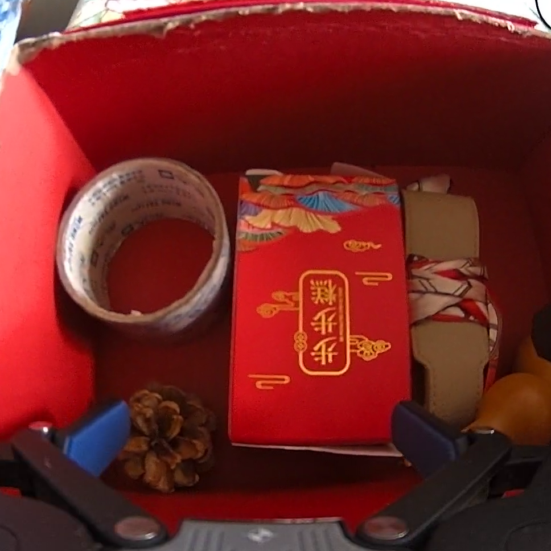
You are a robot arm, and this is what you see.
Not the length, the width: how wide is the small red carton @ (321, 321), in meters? 0.080 meters
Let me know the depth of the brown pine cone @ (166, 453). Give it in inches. 7.0 inches
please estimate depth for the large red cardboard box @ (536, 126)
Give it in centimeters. 20.5 centimeters
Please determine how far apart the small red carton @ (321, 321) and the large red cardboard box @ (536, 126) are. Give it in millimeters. 184 millimeters
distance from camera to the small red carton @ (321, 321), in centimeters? 18.8 centimeters
